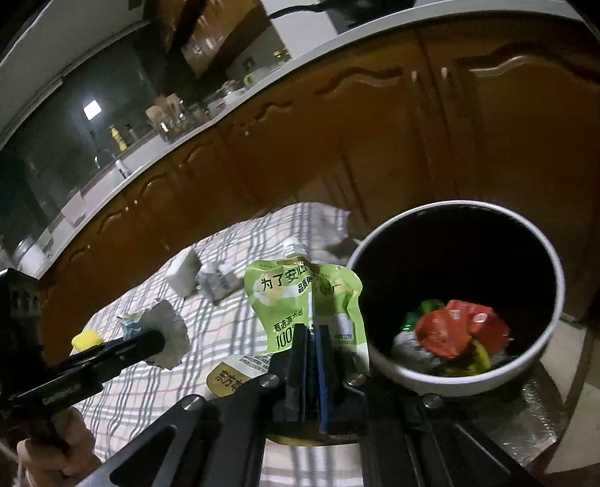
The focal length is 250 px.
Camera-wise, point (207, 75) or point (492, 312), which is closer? point (492, 312)
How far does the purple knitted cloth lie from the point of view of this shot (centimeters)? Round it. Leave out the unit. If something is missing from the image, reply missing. missing
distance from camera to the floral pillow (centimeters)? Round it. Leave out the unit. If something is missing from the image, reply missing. missing
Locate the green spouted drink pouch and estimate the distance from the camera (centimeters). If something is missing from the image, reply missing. (303, 300), 14 centimetres
